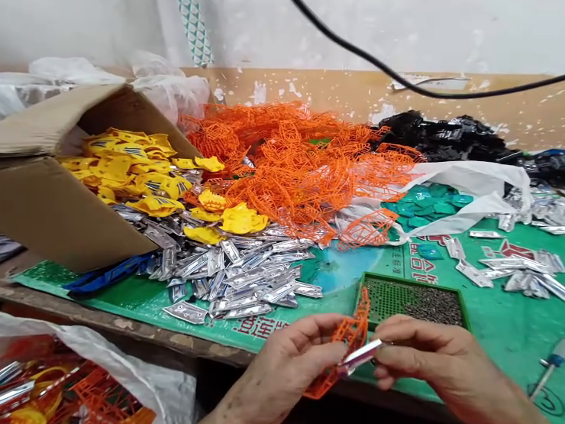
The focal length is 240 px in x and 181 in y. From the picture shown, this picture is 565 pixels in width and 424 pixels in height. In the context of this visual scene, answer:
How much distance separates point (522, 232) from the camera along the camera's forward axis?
17.71 inches

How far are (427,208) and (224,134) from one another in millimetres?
545

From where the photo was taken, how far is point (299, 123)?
716 millimetres

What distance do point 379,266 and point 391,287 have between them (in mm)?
58

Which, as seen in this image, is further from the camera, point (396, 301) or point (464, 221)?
point (464, 221)

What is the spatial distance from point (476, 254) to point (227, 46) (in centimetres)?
104.1

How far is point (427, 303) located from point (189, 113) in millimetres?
779

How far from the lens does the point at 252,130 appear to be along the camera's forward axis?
0.71 metres

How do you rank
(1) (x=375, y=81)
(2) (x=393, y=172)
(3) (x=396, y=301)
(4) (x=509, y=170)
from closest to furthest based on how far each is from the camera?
(3) (x=396, y=301) < (4) (x=509, y=170) < (2) (x=393, y=172) < (1) (x=375, y=81)

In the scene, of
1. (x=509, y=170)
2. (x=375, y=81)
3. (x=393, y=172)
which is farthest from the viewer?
(x=375, y=81)

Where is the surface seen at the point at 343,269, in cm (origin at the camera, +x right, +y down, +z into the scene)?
(10.5, 12.7, 41.2)

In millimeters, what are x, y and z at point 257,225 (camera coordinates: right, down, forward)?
(-43, 31, 452)

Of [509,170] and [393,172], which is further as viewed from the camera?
[393,172]

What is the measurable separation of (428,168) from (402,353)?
0.52 metres

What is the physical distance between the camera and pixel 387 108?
2.502 feet

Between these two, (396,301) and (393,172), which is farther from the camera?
(393,172)

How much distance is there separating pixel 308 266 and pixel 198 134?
1.859 ft

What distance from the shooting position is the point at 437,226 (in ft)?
1.49

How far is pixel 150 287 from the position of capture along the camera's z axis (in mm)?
410

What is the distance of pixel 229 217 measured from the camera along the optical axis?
0.46 meters

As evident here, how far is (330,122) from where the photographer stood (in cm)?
74.2

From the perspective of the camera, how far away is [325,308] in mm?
351

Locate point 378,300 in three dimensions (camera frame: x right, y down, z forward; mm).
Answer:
(138, 165, 345)
